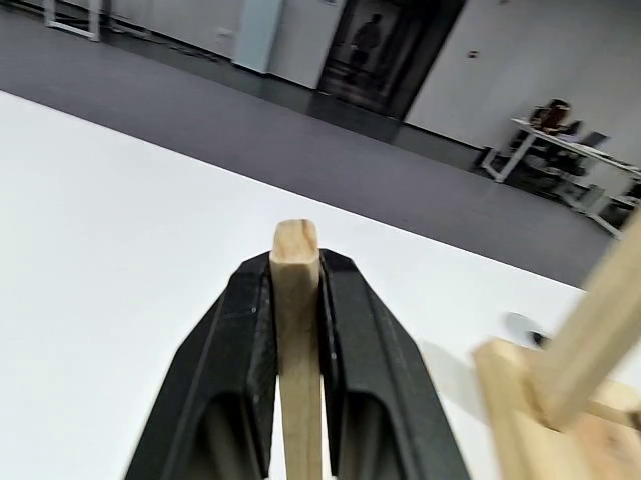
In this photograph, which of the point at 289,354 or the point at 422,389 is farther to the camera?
the point at 289,354

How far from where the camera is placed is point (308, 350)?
82mm

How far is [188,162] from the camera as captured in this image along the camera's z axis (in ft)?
1.318

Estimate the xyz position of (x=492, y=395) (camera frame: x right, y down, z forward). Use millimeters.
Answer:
(130, 107, 227)

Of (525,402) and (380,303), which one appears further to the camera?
(525,402)

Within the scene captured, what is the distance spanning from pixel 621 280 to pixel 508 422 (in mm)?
113

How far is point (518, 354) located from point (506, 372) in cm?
2.6

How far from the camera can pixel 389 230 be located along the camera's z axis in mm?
434

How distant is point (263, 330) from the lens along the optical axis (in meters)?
0.063

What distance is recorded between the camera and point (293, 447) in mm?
101

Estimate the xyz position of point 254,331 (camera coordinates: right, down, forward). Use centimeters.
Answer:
(-1.3, 1.6, 6.2)

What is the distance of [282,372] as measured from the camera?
0.280 ft

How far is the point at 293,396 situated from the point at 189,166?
37.7 cm

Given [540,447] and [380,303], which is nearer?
[380,303]

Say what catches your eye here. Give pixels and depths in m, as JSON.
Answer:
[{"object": "thin crossbar", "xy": [297, 350], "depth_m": 0.082}]

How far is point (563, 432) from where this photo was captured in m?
0.204

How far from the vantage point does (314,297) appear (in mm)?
76
